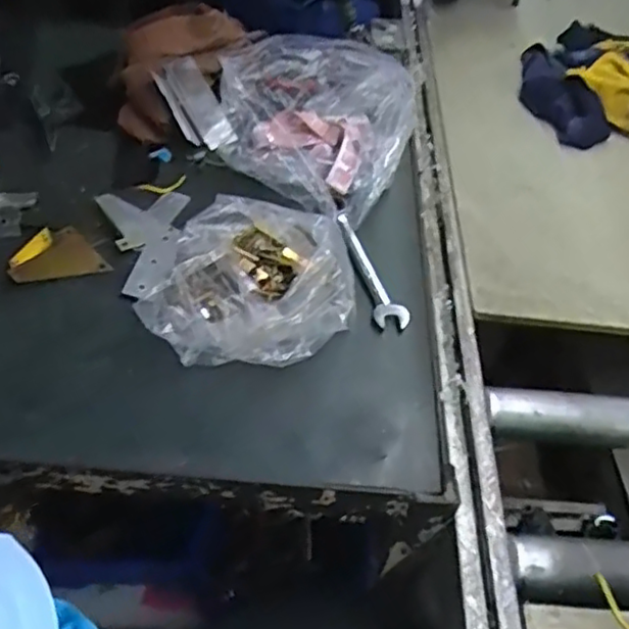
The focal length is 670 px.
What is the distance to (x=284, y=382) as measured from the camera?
0.588m

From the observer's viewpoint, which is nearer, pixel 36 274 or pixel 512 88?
pixel 36 274

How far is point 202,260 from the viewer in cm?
62.9

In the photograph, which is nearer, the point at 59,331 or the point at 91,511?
the point at 59,331

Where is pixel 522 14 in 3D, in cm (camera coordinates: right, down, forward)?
(36.3, -52.3, 116.6)

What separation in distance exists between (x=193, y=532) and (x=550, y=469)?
594 mm

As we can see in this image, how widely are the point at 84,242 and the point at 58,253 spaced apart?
0.089 ft

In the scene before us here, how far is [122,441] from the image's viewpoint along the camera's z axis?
1.730ft

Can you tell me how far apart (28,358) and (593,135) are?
760mm

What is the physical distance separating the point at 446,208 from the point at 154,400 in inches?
16.54

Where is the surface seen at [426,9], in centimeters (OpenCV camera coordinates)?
(19.5, -53.1, 116.3)

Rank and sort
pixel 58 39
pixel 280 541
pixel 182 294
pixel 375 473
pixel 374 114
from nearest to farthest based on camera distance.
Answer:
pixel 375 473 < pixel 182 294 < pixel 374 114 < pixel 280 541 < pixel 58 39

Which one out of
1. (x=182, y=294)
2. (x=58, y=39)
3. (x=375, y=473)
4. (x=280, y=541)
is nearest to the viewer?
(x=375, y=473)

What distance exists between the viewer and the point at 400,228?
2.464ft

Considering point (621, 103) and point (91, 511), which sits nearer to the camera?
point (91, 511)

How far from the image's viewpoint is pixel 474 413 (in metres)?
0.592

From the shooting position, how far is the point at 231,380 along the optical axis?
58.7cm

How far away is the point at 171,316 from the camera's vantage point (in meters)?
0.584

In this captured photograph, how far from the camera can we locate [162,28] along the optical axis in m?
0.872

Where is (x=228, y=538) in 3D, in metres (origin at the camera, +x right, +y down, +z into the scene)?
(-0.108, 0.279, 0.832)

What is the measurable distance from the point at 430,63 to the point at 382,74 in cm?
28.8

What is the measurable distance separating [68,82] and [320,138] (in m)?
0.353

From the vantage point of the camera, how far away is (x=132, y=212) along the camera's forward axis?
0.718 meters
